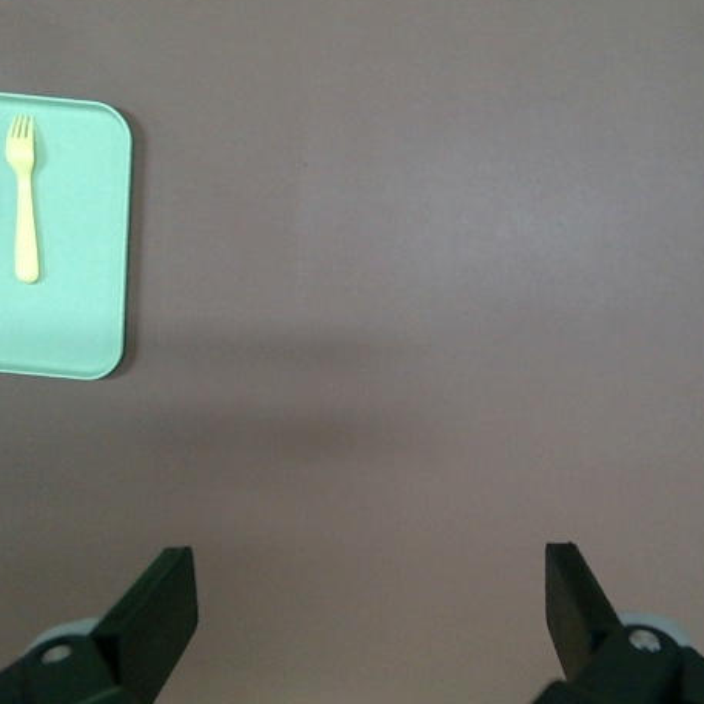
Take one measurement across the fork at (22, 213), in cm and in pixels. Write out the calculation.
Physical span ≈ 15.9 cm
Edge pixels: (19, 114), (25, 282)
Span in pixels = √((25 − 19)² + (282 − 114)²) = 168 px
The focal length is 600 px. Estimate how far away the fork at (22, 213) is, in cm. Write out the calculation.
Depth = focal length × physical span ÷ span in pixels = 600 × 15.9 ÷ 168 = 56.8 cm
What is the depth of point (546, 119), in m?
0.566
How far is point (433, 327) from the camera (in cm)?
58.8
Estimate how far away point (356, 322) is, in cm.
58.8
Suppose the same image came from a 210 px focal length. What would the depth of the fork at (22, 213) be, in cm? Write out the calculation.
Depth = focal length × physical span ÷ span in pixels = 210 × 15.9 ÷ 168 = 19.9 cm
